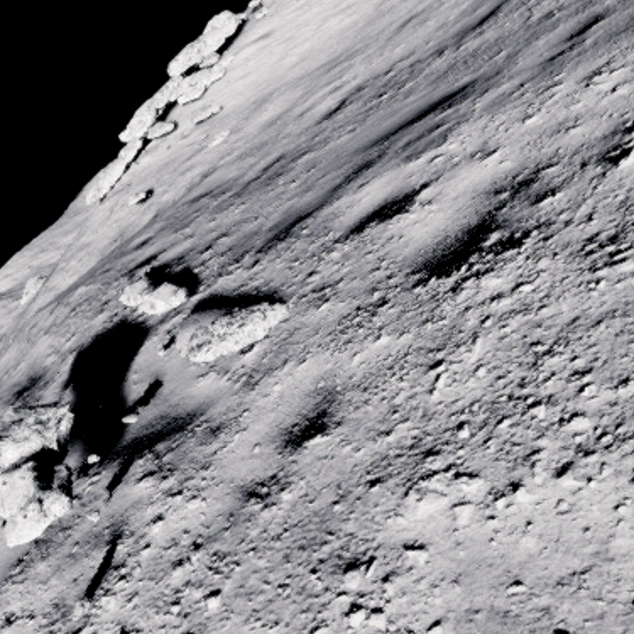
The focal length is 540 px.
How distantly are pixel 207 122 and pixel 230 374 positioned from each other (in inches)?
476

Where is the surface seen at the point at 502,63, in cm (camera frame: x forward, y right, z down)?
(541, 166, -235)

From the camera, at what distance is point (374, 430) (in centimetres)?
252

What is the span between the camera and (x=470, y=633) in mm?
1672

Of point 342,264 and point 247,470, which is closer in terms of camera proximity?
point 247,470

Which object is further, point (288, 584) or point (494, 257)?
point (494, 257)

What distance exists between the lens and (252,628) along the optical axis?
2.04 metres

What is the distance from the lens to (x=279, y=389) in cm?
317

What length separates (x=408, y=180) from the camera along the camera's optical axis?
4364 mm

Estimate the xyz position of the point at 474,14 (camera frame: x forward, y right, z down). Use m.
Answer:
(7.77, 2.02, -4.05)

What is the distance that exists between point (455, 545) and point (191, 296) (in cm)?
386

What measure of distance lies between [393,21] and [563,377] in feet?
33.6

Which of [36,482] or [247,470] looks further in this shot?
[36,482]

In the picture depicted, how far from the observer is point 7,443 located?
3354 millimetres

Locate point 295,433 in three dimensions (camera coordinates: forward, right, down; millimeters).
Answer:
(2793, -130, 603)

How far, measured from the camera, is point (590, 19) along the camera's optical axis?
16.1 feet

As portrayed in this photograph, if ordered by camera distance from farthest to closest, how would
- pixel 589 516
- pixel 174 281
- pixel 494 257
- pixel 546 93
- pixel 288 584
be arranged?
pixel 174 281 → pixel 546 93 → pixel 494 257 → pixel 288 584 → pixel 589 516

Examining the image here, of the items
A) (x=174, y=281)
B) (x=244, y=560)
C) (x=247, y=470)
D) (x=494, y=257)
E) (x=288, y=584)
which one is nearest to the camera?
(x=288, y=584)

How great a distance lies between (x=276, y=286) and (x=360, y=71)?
6.26m

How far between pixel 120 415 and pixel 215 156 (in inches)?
311

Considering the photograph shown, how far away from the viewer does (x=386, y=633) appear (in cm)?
179

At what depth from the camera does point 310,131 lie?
8.27 meters

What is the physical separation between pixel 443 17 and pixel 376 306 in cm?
720
